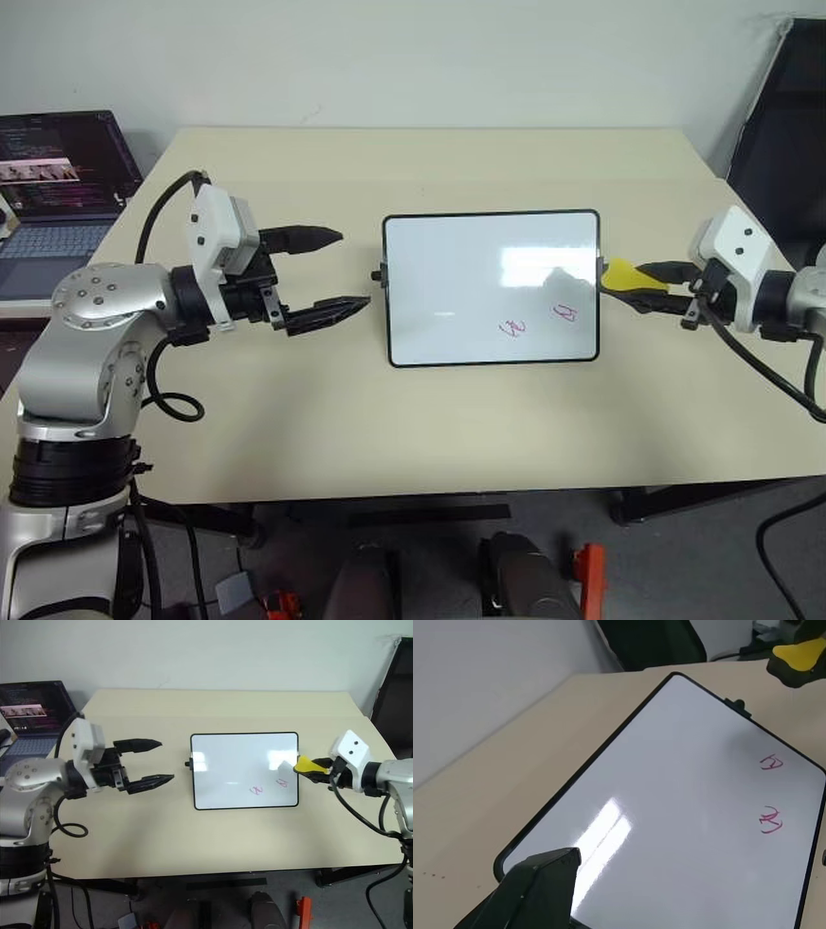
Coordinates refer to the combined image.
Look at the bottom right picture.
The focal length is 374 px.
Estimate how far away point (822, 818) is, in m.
0.37
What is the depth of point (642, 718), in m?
0.34
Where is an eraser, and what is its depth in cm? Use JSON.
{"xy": [798, 653], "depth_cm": 29.3}
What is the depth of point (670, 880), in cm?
26.6
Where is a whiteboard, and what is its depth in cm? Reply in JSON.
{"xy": [662, 855], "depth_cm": 27.5}
